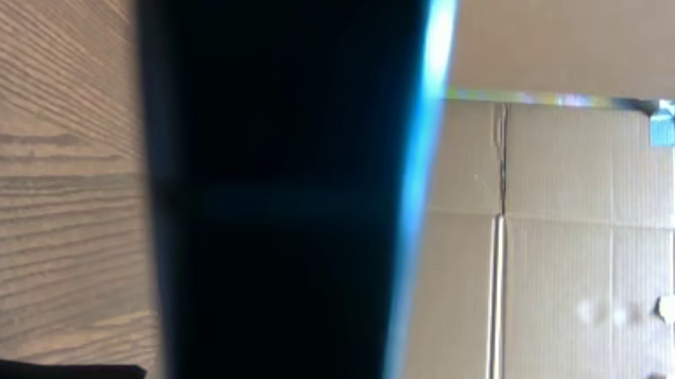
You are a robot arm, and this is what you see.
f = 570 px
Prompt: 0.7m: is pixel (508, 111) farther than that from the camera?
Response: yes

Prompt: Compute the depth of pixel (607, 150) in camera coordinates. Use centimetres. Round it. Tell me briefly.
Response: In camera coordinates, pixel (607, 150) has a depth of 108cm.

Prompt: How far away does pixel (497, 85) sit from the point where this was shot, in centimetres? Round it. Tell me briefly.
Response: The camera sees pixel (497, 85) at a depth of 104cm.

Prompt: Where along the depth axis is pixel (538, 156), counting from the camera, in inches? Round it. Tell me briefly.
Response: Pixel (538, 156) appears at a camera distance of 43in.

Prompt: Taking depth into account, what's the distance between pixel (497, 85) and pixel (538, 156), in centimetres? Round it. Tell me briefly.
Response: The real-world distance between pixel (497, 85) and pixel (538, 156) is approximately 15cm.

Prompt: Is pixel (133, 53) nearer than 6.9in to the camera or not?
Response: no

